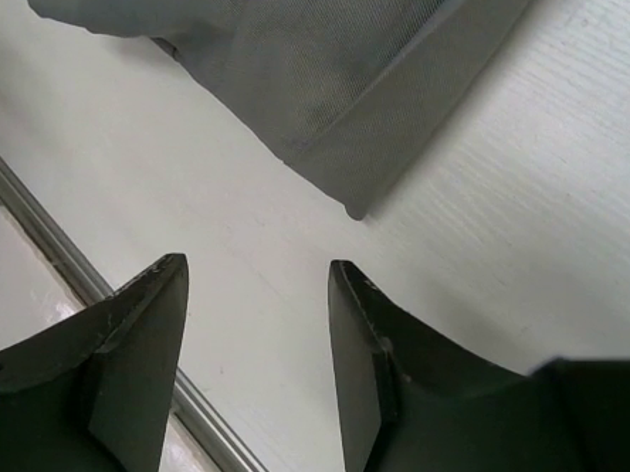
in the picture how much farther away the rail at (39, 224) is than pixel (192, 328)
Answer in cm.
Around 7.3 centimeters.
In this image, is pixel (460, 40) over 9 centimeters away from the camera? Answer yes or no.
Yes.
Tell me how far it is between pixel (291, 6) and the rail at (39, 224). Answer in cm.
Around 28.1 centimeters.
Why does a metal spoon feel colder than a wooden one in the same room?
Metal conducts heat away from your hand faster than wood does, so it feels colder even at the same temperature.
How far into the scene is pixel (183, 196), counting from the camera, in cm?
Around 32.9 centimeters.
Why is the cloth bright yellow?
It isn't yellow; the cloth is dark grey.
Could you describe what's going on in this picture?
A piece of dark grey fabric lies on a pale, nearly white surface, with one corner pointing toward the bottom of the view. Two dark gripper fingers reach in from the lower edge, open and not holding anything. A metallic strip runs diagonally along the left side, separating the surface from another pale area.
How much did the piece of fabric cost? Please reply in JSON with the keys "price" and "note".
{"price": null, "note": "The photo can't show what the fabric cost, so I can't tell."}
